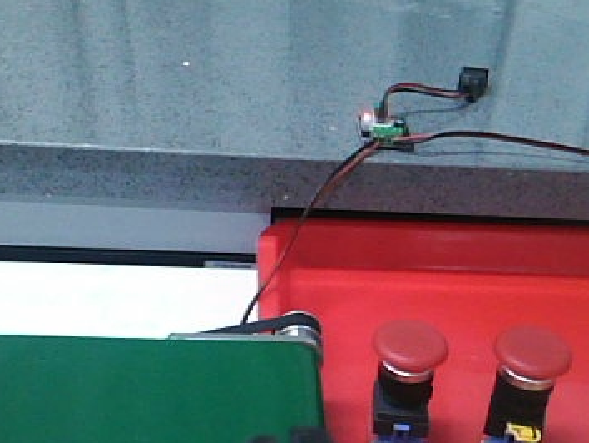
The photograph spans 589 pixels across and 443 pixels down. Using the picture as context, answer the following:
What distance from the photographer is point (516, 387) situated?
1.347 ft

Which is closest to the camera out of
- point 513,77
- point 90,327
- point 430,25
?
point 90,327

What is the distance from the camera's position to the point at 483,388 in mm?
500

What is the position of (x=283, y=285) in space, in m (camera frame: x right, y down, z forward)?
(-0.007, 0.044, 0.556)

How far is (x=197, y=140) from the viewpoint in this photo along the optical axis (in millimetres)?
562

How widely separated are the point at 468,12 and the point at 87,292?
515 mm

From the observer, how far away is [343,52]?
0.737 meters

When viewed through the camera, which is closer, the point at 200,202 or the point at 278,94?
the point at 200,202

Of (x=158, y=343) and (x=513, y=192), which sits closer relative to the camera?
(x=158, y=343)

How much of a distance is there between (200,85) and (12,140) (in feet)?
0.531

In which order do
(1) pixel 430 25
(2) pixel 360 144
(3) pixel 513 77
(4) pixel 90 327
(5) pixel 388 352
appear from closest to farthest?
(5) pixel 388 352, (4) pixel 90 327, (2) pixel 360 144, (3) pixel 513 77, (1) pixel 430 25

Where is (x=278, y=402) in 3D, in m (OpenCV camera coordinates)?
(-0.007, 0.085, 0.380)

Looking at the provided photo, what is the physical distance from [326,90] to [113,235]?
203mm

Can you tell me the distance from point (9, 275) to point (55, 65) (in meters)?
0.182

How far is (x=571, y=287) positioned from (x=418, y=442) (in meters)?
0.235

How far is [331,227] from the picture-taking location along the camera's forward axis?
58.7 centimetres

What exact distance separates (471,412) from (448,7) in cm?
52.5

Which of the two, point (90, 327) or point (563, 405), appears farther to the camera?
point (90, 327)

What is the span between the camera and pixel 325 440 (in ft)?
0.365

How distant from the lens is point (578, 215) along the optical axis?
1.892ft

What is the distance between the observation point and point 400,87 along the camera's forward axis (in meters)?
0.642

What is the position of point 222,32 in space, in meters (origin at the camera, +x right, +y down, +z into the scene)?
(-0.066, -0.171, 0.758)

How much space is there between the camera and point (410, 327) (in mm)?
423
